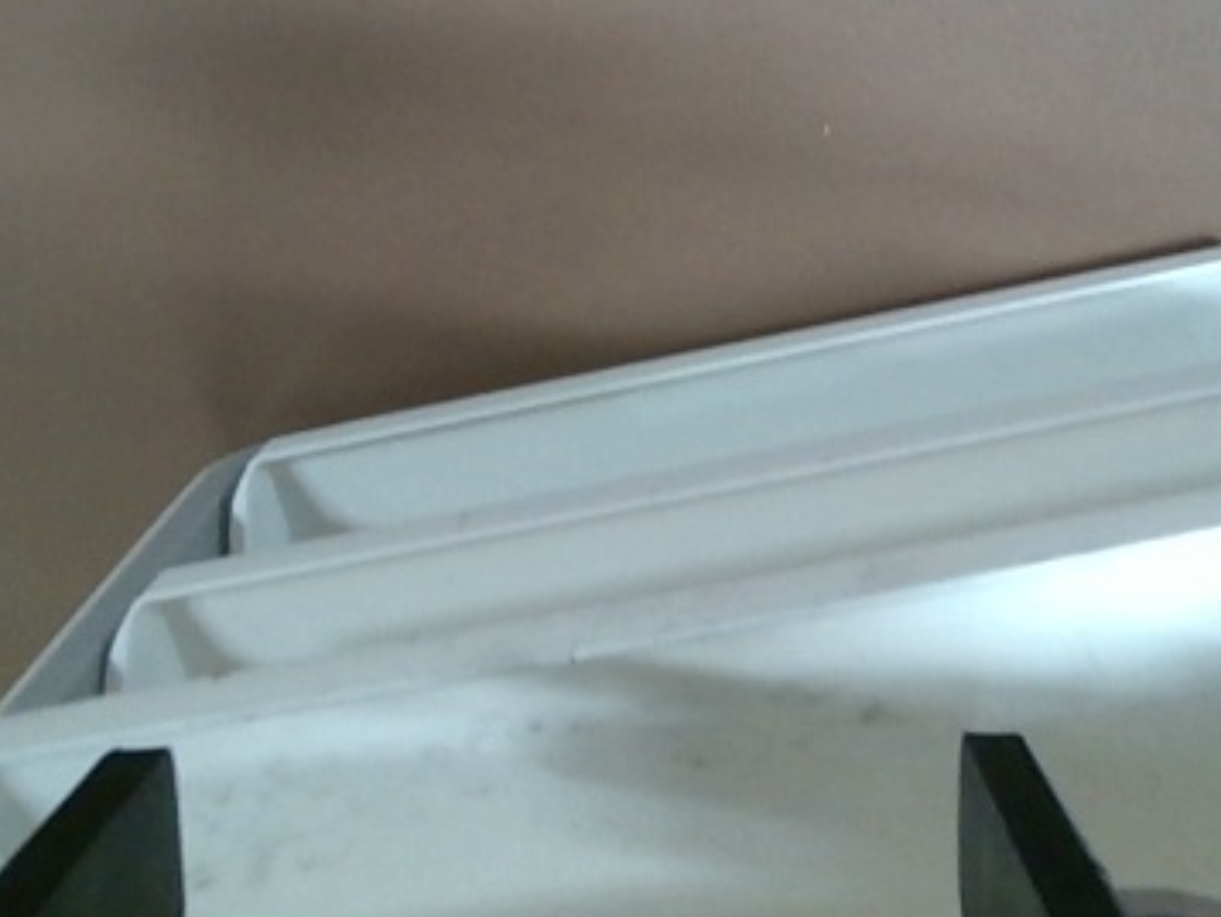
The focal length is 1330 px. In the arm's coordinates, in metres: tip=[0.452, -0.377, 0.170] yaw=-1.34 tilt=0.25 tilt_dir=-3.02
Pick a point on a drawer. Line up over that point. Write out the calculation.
Drawer: pixel (750, 662)
Going straight down, the gripper lands at: (591, 653)
Error right in the image ~ 0.023 m
Error up in the image ~ 0.000 m
Image right, in the arm's axes = (cos(yaw), sin(yaw)) = (cos(-1.34), sin(-1.34)) = (0.229, -0.973)
Image up, in the arm's axes = (-sin(yaw), cos(yaw)) = (0.973, 0.229)
Move = error right * image right + error up * image up = 0.023 * (0.229, -0.973) + 0.000 * (0.973, 0.229) = (0.005, -0.022) m
New position = tip + move = (0.452, -0.377) + (0.005, -0.022) = (0.457, -0.399) m
Distance to move = sqrt(0.005**2 + (-0.022)**2) = 0.023 m
Already lined up (within 0.02 m)? 0.023 >= 0.02, so no
